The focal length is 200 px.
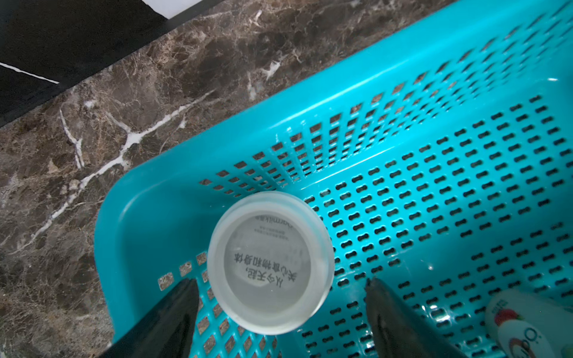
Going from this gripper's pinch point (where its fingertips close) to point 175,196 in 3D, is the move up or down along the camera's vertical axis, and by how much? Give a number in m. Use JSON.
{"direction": "up", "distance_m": 0.039}

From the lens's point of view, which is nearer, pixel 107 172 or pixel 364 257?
pixel 364 257

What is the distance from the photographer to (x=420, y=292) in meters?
0.165

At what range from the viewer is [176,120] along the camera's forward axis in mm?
207

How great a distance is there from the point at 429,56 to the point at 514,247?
175 millimetres

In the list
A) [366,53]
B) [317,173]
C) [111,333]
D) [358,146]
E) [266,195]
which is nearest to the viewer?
[366,53]

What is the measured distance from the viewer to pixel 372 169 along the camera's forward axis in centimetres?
17.5

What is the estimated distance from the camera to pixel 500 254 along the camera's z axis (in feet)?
0.520

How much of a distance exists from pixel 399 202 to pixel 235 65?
0.194 meters

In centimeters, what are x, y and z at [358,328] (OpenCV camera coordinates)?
(6.6, 12.4, 17.2)

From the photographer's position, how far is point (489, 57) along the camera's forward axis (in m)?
0.105

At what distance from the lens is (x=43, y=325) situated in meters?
0.215

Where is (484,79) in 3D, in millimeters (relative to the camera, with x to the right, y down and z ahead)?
(128, -56, 126)

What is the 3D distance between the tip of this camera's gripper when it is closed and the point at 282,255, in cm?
1.7

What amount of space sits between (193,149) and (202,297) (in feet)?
0.283

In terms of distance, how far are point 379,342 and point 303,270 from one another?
0.136 ft

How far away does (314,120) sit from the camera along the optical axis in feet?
0.304

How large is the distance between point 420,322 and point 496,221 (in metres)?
0.158

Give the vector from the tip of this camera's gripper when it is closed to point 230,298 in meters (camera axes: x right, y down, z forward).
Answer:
(-0.027, 0.012, 0.011)

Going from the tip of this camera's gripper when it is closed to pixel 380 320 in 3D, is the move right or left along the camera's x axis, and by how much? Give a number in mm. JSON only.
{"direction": "right", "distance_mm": 40}

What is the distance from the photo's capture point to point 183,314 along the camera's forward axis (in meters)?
0.083

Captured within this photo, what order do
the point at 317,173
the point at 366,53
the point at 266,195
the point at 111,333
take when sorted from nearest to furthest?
the point at 366,53, the point at 266,195, the point at 317,173, the point at 111,333

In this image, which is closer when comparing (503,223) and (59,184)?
(503,223)

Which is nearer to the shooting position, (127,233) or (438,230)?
(127,233)

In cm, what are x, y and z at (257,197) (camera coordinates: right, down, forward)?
(-1.3, 1.2, 11.1)

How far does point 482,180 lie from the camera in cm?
16.3

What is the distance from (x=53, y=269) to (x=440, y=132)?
40.6 centimetres
